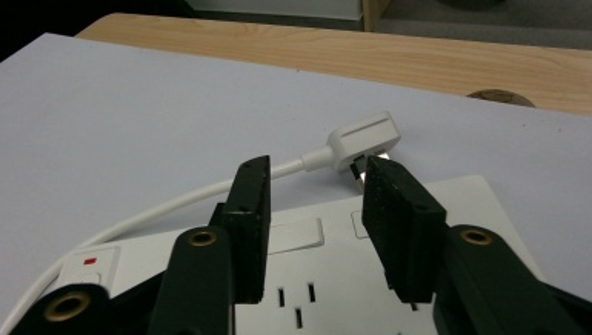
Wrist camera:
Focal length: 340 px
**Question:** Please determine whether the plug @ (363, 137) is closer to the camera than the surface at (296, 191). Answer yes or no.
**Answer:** yes

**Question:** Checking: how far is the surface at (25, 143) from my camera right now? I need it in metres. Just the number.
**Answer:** 0.291

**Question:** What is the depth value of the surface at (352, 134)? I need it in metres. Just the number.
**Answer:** 0.172

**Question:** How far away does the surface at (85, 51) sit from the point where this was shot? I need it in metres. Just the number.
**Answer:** 0.386

